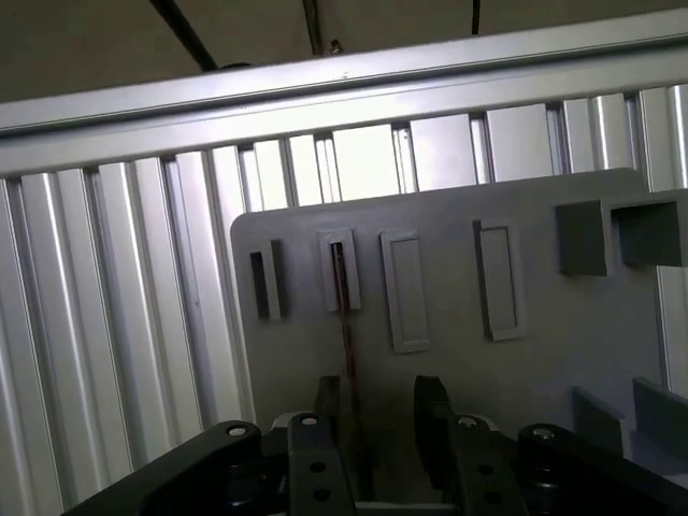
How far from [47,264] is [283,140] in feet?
0.450

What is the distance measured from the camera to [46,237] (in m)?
0.215

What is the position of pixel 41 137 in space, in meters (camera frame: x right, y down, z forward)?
(-0.158, -0.065, 0.218)

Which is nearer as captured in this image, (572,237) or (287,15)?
(572,237)

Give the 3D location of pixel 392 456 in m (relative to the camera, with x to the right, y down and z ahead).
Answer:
(0.025, 0.099, 0.215)

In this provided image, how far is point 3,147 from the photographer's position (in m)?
0.214

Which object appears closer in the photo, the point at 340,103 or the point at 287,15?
the point at 340,103

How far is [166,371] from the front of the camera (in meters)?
0.220

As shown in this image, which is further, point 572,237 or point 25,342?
point 25,342

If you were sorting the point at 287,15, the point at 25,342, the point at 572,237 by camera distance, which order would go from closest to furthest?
the point at 572,237, the point at 25,342, the point at 287,15

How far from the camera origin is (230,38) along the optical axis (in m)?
1.022

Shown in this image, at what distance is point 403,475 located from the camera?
216mm

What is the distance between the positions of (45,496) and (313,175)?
220mm

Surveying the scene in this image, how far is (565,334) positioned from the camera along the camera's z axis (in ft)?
0.695

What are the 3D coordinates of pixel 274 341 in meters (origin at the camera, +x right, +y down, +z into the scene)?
(-0.035, 0.039, 0.212)

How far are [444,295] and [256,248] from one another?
0.093 meters

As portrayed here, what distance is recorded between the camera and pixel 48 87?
105.8 cm

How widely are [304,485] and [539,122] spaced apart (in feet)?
0.667

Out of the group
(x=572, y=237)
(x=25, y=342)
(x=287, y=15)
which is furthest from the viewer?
(x=287, y=15)

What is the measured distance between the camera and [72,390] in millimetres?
220

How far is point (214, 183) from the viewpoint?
0.705 feet

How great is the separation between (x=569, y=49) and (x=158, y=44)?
1.111m
